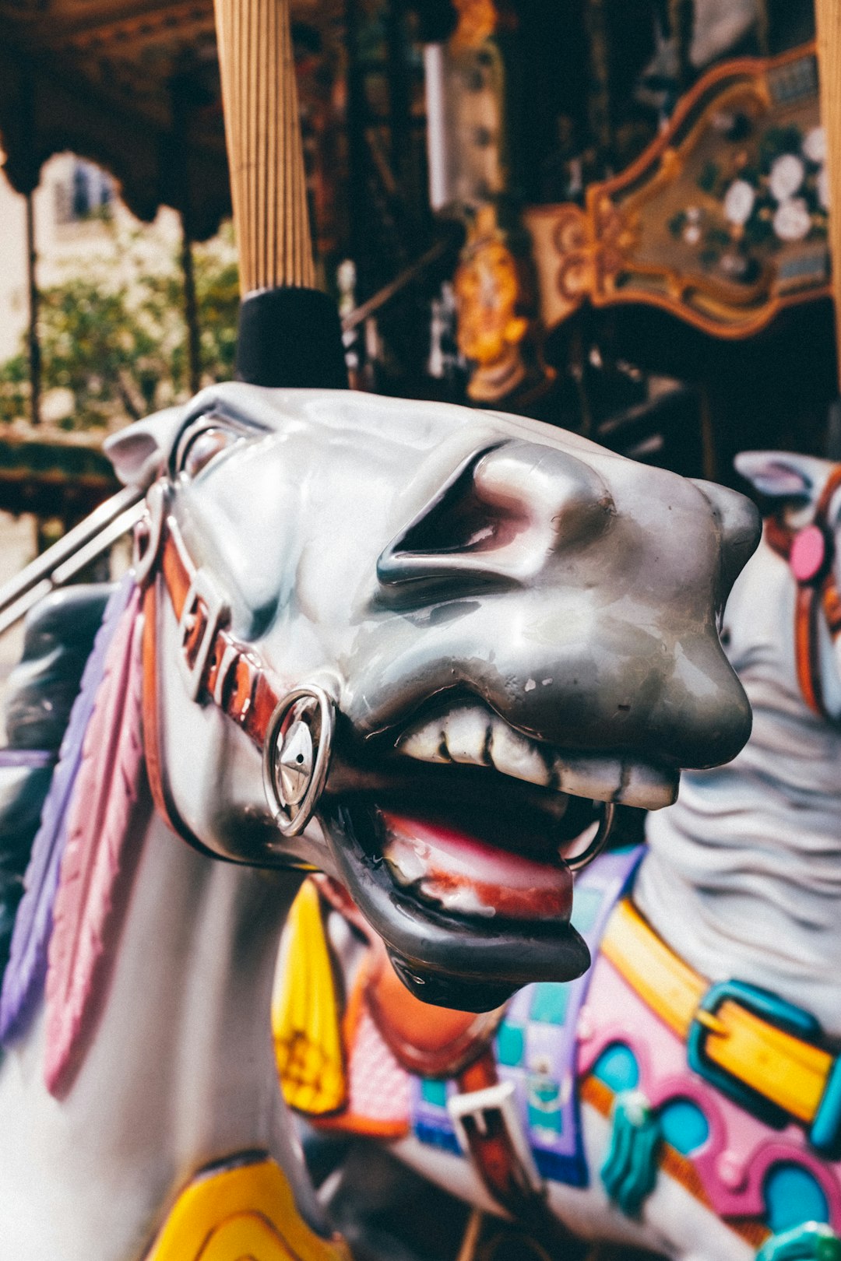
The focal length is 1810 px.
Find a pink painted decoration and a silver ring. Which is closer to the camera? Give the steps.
Pink painted decoration: at (97, 856), depth ≈ 99.1 cm
Silver ring: at (321, 740), depth ≈ 82.4 cm
Comparison: 82.4 < 99.1
Answer: silver ring
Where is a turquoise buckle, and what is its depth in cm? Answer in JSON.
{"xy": [773, 1018], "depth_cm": 146.3}
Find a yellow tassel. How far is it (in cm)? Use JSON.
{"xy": [307, 1014], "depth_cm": 164.8}
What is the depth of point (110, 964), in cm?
98.3
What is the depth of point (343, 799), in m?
0.846
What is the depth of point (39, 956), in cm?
100.2
